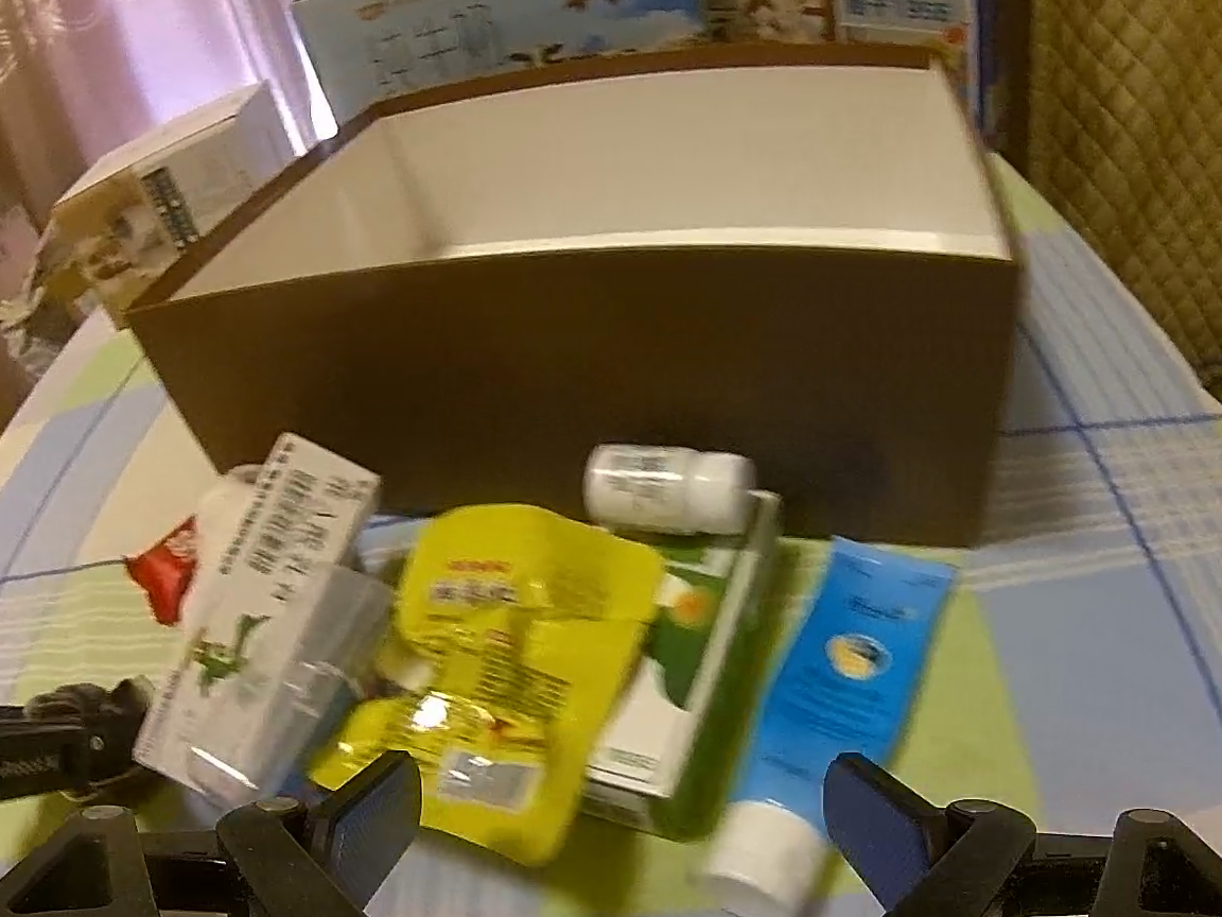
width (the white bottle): 0.027 m
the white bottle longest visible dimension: 0.052 m
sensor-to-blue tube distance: 0.229 m
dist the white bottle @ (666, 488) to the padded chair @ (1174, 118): 0.658 m
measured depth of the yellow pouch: 0.218 m
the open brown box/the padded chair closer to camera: the open brown box
